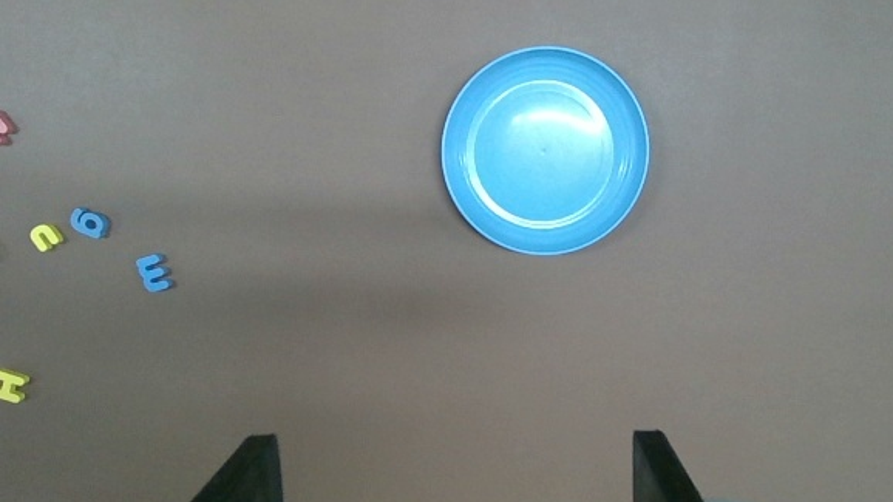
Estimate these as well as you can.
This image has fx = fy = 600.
Along the approach direction, how far is the blue plate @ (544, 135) past the fingertips? Reply in plain English.
=> The blue plate: 43.3 cm.
Estimate the sideways and vertical offset of the blue plate from the gripper's line of sight. Reply in plain English.
=> Approximately 6.0 cm to the right and 9.6 cm up.
